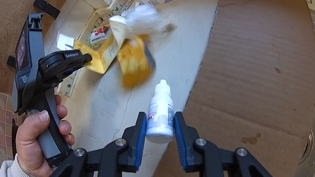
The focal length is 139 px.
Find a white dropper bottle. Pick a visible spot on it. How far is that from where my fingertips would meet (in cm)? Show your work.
Where the fingertips would meet: at (160, 117), depth ~ 12.9 cm
White dropper bottle: at (160, 116), depth ~ 10.6 cm
Forward = object depth - fingertip depth = 10.6 - 12.9 = -2.3 cm
Right of the fingertips ~ 0.0 cm
Down from the fingertips ~ -0.7 cm
Straight-line distance = sqrt(forward**2 + right**2 + down**2) = sqrt((-2.3)**2 + 0.0**2 + (-0.7)**2) = 2.4 cm
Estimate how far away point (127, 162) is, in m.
0.064
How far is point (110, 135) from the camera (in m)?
0.222
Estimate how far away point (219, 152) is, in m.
0.064
